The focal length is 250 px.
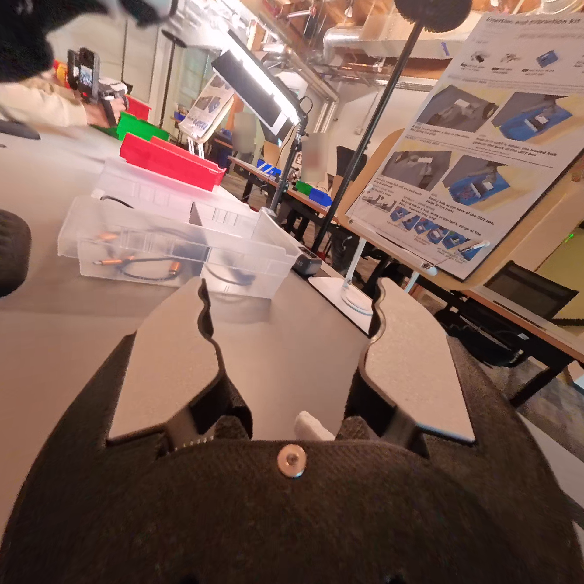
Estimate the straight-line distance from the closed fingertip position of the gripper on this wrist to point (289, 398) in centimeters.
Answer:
17.7

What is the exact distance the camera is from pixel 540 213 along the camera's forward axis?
14.16 inches

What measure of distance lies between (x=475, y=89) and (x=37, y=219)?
0.760m

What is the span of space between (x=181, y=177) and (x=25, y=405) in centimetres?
80.5

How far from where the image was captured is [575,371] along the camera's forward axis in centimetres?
329.4

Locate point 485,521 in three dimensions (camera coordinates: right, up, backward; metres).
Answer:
(0.034, -0.040, -0.042)

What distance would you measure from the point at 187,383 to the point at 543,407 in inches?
135.56

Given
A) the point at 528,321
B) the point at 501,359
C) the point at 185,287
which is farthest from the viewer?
the point at 501,359

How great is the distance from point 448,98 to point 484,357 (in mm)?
1636

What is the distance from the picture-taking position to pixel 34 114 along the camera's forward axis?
1.946 ft

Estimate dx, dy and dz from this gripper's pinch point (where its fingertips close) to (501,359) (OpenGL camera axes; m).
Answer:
(1.306, -0.429, -1.386)

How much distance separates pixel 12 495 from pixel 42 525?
0.523 feet

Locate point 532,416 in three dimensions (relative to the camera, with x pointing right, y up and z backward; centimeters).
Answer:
(201.0, -104.4, -204.8)

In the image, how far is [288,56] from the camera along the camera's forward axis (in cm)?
423.6

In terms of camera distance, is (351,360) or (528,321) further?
(528,321)

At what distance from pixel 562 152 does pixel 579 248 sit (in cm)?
684.3

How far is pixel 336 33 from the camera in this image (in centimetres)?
352.8

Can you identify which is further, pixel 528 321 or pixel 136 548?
pixel 528 321

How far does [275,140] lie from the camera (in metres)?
2.628

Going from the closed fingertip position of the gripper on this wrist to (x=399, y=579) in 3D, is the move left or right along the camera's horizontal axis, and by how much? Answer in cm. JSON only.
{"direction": "right", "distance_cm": 1.6}

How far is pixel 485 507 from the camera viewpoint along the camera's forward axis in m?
0.047

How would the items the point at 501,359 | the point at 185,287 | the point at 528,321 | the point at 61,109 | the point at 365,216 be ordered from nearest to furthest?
the point at 185,287
the point at 365,216
the point at 61,109
the point at 528,321
the point at 501,359

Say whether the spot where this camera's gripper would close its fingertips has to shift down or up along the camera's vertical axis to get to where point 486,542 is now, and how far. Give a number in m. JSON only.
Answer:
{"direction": "down", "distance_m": 0.049}

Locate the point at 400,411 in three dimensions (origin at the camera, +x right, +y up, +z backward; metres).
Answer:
(0.028, -0.031, -0.063)

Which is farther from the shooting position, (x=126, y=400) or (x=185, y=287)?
(x=185, y=287)

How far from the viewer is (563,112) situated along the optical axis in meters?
0.368

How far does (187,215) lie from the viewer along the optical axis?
0.504 m
